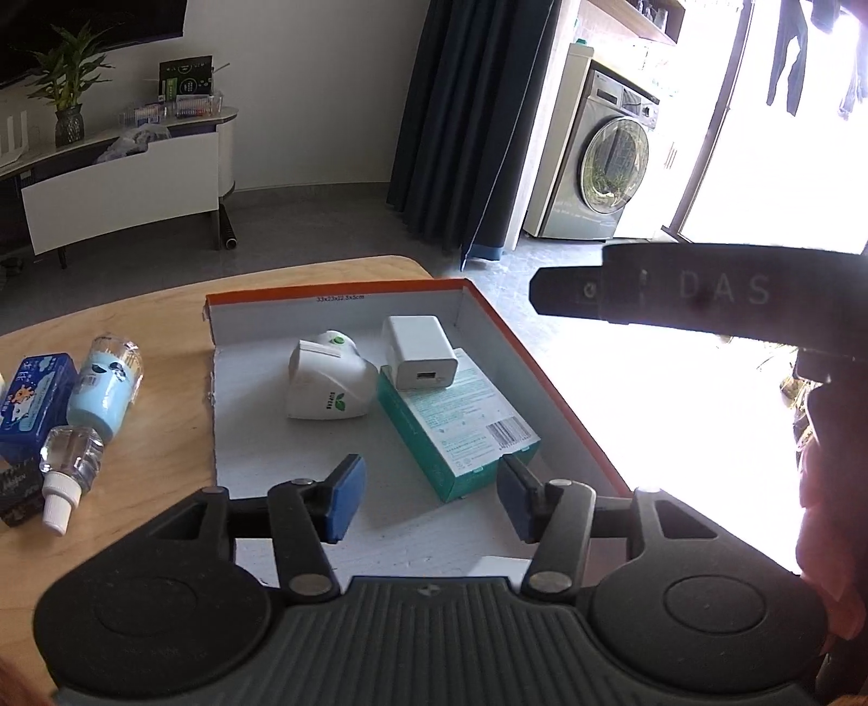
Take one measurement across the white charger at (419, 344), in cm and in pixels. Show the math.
Real span: about 5.3 cm
Edges: (415, 315), (427, 390)
Span in pixels = sqrt((427 - 415)^2 + (390 - 315)^2) = 76 px
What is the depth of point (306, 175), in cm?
144.2
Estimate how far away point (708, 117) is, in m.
1.664
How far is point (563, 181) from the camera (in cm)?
148.3
